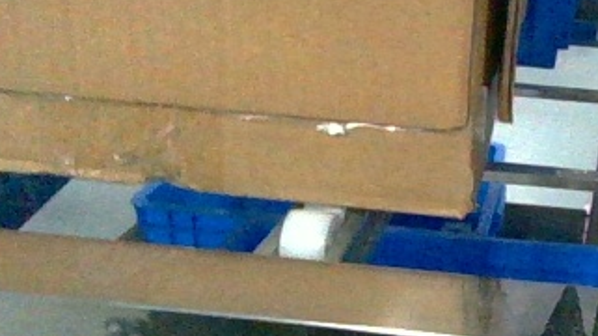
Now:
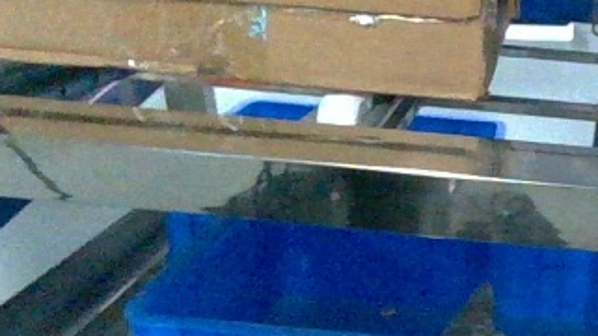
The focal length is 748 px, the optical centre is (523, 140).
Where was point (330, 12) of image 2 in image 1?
[294, 119]
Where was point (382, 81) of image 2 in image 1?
[356, 194]
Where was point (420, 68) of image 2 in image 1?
[398, 180]
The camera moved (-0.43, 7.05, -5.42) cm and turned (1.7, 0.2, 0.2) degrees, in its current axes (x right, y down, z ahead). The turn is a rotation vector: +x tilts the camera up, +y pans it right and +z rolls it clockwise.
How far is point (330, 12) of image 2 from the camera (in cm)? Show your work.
In image 1: (294, 119)
Lens distortion: small
Without the rotation = (294, 119) rotated by (-1.7, -0.2, -0.2) degrees = (291, 142)
Shift in y = 142 - 12 = 130 px
Pixels from centre = 142 - 140 = 2 px
Depth = (focal length * move down - pixels from centre * move ahead) / shift = (748 * 7.05 - 2 * (-5.42)) / 130 = (5273.4 - (-10.84)) / 130 = 5284.24 / 130 = 40.6 cm
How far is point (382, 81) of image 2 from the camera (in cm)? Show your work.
In image 1: (356, 194)
Lens distortion: small
Without the rotation = (356, 194) rotated by (-1.7, -0.2, -0.2) degrees = (353, 217)
Shift in y = 217 - 81 = 136 px
Pixels from centre = 217 - 140 = 77 px
Depth = (focal length * move down - pixels from centre * move ahead) / shift = (748 * 7.05 - 77 * (-5.42)) / 136 = (5273.4 - (-417.34)) / 136 = 5690.74 / 136 = 41.8 cm
